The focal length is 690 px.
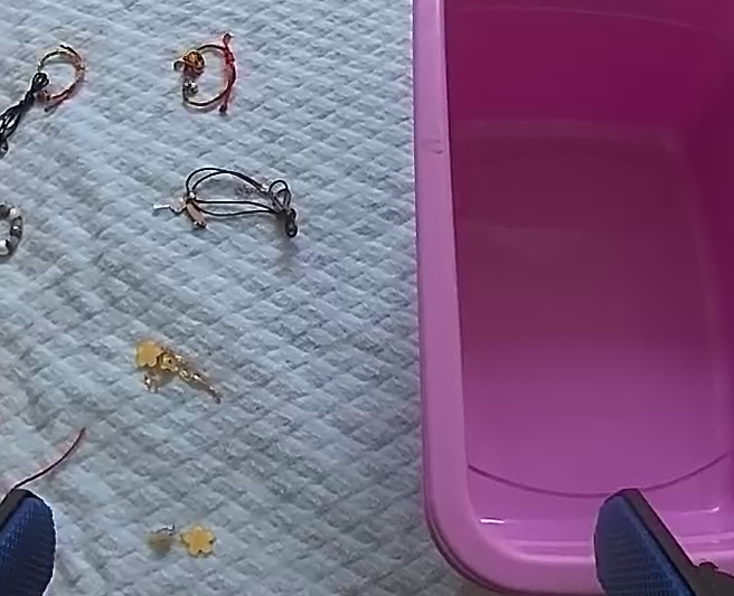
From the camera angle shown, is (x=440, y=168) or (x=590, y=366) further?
(x=590, y=366)

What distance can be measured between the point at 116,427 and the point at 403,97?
0.329 metres

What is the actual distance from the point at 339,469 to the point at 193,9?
0.424m

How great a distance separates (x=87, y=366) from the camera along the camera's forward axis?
46.2 cm

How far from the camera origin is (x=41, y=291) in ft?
1.575

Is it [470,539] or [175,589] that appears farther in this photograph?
[175,589]

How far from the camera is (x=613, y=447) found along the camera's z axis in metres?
0.431

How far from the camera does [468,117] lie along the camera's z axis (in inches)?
19.92

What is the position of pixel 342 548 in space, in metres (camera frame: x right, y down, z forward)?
(-0.014, 0.157, 0.413)

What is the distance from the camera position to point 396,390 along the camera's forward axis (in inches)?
17.73

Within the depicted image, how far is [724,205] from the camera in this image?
0.459m

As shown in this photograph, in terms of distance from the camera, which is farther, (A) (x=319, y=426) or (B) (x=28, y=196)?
(B) (x=28, y=196)

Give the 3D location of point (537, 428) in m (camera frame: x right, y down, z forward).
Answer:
(0.113, 0.085, 0.437)

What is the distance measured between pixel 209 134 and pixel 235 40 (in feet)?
0.333

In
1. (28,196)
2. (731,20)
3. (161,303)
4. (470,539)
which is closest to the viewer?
(470,539)

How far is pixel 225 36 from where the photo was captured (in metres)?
0.561

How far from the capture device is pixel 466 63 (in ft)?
1.487

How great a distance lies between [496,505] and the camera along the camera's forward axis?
422 mm

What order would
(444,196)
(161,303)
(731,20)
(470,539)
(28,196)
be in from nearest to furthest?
1. (470,539)
2. (444,196)
3. (731,20)
4. (161,303)
5. (28,196)

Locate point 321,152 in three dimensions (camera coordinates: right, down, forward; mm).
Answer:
(-34, -110, 515)

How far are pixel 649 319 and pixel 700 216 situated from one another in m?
0.099

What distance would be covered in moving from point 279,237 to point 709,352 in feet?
1.058

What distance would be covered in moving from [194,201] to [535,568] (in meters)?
0.370
